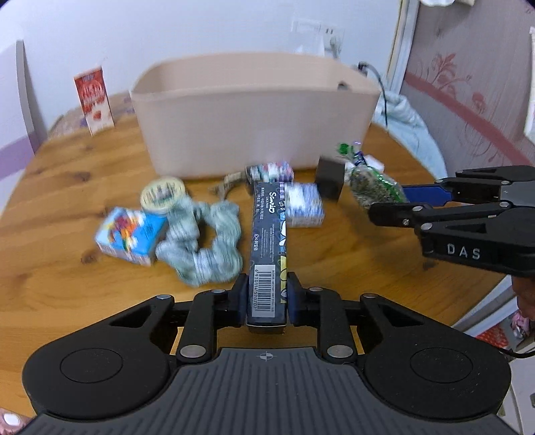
**Question:** Ignore everything else; how wide is the long dark box at column 266, row 301, in millimetres? A rough figure will do.
**Answer:** I'd put it at 20 mm.

